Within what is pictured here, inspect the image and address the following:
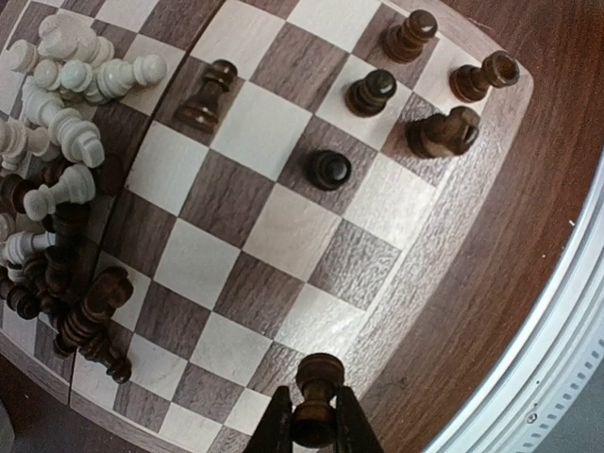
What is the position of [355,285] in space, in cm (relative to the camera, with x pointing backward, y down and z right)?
(-13.3, 2.1, 1.9)

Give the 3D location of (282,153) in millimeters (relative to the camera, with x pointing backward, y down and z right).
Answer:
(-120, -32, -11)

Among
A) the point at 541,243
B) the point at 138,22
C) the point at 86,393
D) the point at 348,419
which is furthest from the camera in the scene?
the point at 541,243

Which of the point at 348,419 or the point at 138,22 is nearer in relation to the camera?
the point at 348,419

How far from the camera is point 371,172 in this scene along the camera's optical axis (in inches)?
4.88

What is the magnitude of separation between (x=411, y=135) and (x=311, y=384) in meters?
0.10

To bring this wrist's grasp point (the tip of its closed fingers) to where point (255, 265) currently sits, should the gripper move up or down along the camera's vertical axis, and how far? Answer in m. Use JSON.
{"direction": "up", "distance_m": 0.041}

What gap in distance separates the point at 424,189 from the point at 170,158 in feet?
0.34

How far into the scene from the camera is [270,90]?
0.12 meters

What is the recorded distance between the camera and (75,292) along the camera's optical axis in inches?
4.60

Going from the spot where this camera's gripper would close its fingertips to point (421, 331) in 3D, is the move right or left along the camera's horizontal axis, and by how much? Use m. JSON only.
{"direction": "right", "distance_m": 0.061}

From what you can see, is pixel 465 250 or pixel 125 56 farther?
pixel 465 250

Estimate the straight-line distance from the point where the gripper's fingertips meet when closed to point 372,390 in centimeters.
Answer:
9.5

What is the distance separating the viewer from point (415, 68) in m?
0.12

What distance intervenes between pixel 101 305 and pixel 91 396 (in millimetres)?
77

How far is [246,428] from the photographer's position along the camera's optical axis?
144 millimetres

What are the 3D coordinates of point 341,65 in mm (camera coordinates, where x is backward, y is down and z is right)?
(-115, -68, 12)

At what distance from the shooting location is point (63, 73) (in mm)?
82

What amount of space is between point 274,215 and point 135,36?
10.2 centimetres

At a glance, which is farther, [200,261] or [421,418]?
[421,418]

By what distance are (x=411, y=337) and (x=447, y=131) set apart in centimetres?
11.8

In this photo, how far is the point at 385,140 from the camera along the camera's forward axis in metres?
0.12

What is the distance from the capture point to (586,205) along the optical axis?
0.527ft

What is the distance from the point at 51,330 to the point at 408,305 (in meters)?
0.18

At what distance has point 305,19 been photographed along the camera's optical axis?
0.11m

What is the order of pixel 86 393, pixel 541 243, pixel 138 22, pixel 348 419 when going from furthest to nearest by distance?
pixel 541 243 → pixel 86 393 → pixel 138 22 → pixel 348 419

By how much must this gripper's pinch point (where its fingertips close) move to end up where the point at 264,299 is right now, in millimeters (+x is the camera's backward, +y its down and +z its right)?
(-38, -26, -21)
